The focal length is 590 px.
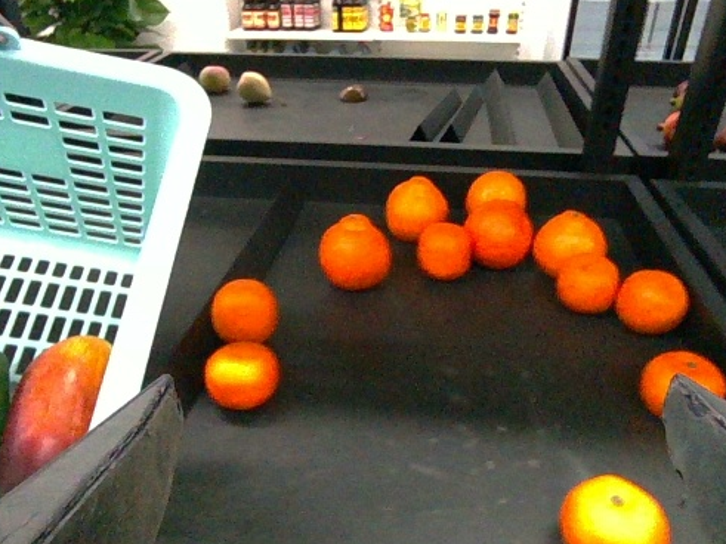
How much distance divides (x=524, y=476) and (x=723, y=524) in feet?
1.652

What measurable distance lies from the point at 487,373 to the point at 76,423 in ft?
1.425

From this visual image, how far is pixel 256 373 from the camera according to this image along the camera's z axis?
0.568m

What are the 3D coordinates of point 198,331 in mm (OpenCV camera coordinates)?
(-138, 50, 494)

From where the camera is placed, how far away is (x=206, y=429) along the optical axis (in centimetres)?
52.8

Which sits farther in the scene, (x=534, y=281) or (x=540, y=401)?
(x=534, y=281)

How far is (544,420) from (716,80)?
621mm

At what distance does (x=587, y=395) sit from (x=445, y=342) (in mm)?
170

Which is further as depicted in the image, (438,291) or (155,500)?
(438,291)

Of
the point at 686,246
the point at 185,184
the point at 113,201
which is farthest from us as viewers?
the point at 686,246

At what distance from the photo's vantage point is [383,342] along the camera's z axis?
0.713 meters

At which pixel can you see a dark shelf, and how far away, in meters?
(432,442), 0.592 meters

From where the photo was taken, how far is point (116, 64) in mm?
356

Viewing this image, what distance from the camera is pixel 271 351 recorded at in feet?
1.916

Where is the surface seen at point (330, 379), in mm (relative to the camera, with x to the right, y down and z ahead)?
(-36, 117, 647)

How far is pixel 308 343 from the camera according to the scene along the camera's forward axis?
0.656m

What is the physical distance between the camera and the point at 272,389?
0.591m

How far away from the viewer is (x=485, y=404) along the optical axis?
2.093ft
